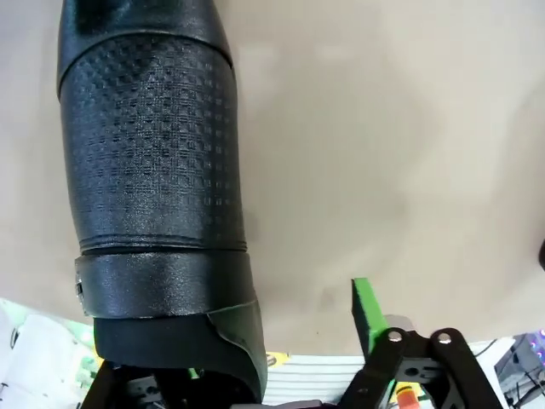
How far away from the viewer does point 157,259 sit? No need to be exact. Point 157,259 sits about 9 cm away.
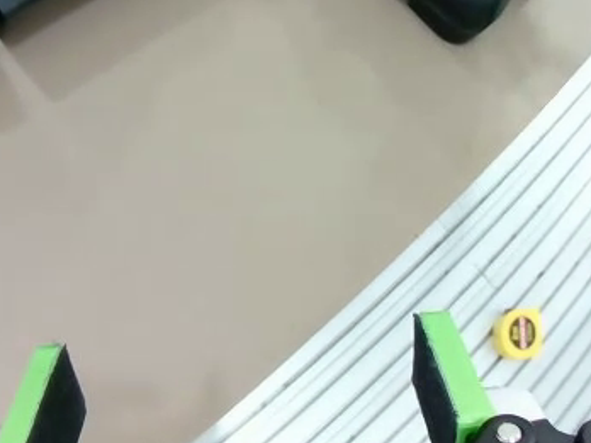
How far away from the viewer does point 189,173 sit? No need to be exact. Point 189,173 sits about 51 cm away.
